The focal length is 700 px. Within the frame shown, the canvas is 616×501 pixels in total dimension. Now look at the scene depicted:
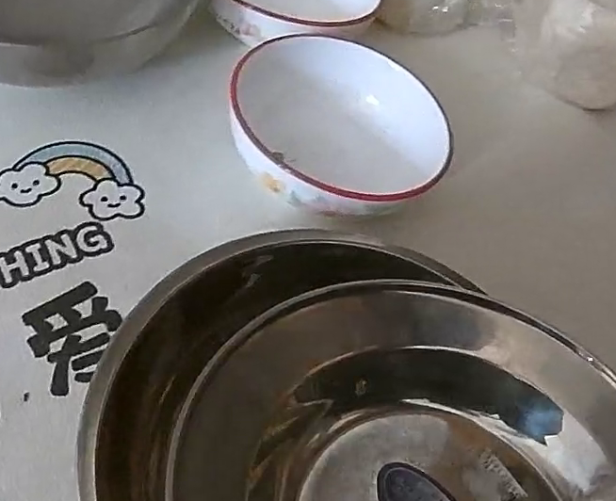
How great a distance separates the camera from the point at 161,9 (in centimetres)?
27.4

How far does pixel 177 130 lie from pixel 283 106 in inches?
1.77

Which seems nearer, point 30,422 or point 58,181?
point 30,422

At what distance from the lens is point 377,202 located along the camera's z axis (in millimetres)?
252

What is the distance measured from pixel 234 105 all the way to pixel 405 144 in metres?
0.078

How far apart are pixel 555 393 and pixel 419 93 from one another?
0.477ft

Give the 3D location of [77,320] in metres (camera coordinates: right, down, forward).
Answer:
(-0.078, 0.022, 0.229)

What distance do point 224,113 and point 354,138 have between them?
0.057m

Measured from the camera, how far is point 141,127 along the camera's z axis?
28.5cm

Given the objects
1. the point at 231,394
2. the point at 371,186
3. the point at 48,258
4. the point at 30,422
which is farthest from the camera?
the point at 371,186

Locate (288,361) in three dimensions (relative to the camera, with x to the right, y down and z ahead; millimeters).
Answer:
(-5, 29, 182)

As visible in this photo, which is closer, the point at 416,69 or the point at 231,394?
the point at 231,394

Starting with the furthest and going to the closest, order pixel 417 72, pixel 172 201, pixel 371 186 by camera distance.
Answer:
pixel 417 72 > pixel 371 186 > pixel 172 201

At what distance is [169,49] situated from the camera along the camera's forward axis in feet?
1.034

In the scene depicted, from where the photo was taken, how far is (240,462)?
6.41 inches

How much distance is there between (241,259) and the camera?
0.699 ft

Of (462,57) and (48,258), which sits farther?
(462,57)

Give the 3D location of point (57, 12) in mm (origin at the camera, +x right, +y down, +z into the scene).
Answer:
(-102, -106, 276)

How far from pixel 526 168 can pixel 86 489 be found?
26.4cm

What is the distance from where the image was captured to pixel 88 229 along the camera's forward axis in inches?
9.89

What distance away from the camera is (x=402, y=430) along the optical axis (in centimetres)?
19.2

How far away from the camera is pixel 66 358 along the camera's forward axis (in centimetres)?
22.1

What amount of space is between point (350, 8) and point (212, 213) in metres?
0.133
